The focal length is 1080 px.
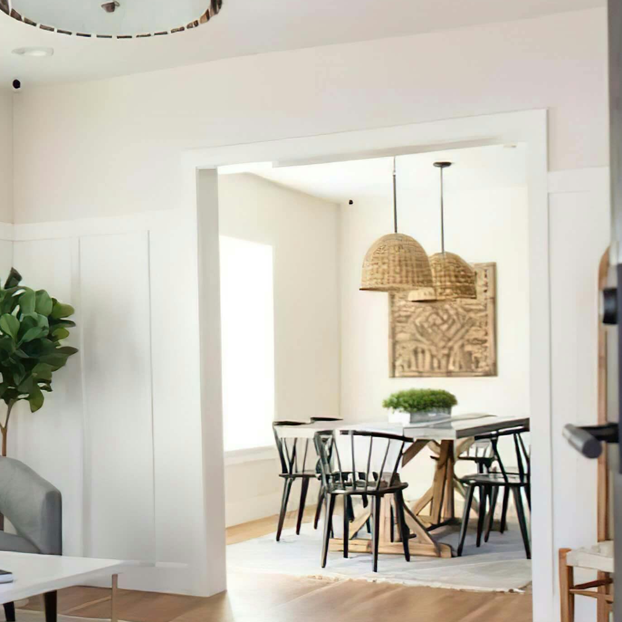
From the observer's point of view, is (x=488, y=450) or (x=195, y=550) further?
(x=488, y=450)

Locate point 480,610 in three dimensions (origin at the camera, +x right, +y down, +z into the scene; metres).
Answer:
(0.80, 1.42, 5.08)

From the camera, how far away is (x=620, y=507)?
1123 mm

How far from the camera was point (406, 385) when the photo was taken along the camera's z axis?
9.35 meters

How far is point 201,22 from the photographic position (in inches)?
136

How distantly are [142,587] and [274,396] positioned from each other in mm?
2978

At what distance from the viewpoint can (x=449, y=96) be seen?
507 cm

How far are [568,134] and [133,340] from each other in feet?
8.13

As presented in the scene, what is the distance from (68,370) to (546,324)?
264cm

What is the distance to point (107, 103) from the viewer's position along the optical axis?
5894 millimetres

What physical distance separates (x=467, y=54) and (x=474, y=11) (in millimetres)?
243

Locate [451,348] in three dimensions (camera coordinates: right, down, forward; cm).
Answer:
(119, 32, 920)

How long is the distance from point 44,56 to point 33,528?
2357 millimetres

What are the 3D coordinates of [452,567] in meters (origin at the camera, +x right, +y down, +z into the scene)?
(0.81, 1.47, 6.15)

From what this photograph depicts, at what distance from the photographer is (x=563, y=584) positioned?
4.23 meters

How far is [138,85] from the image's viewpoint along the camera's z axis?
19.0 ft

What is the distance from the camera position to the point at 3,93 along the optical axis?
6.09 metres

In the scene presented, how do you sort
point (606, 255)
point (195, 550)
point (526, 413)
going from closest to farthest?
point (606, 255)
point (195, 550)
point (526, 413)

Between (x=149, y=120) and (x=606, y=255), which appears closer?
(x=606, y=255)

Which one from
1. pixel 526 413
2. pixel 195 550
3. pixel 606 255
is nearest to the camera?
pixel 606 255

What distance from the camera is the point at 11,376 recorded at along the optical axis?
17.2 ft

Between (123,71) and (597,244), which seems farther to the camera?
(123,71)

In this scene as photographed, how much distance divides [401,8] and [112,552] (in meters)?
3.18
